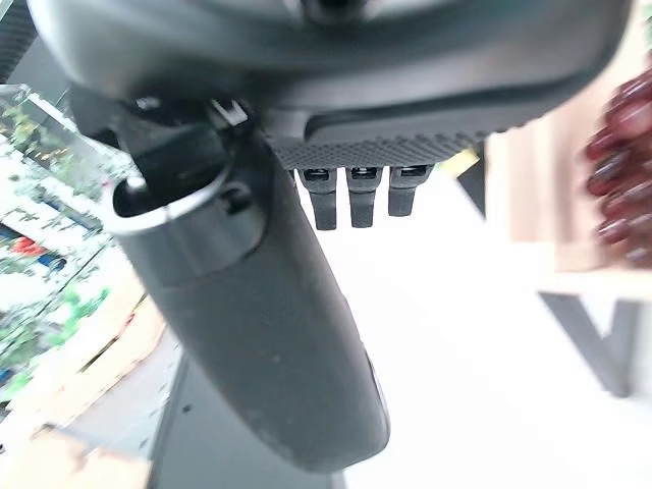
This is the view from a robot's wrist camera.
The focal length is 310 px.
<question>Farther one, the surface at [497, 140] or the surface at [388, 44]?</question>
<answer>The surface at [497, 140]</answer>
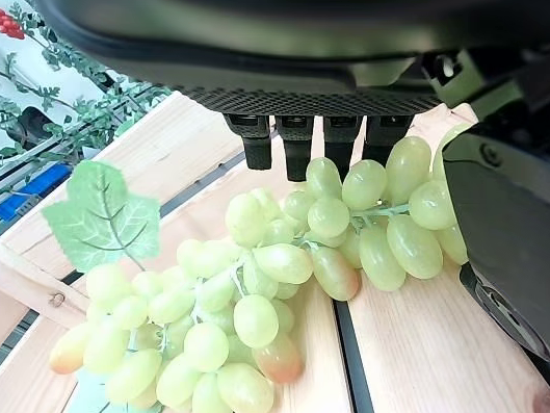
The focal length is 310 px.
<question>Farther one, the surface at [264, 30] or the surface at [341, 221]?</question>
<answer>The surface at [341, 221]</answer>
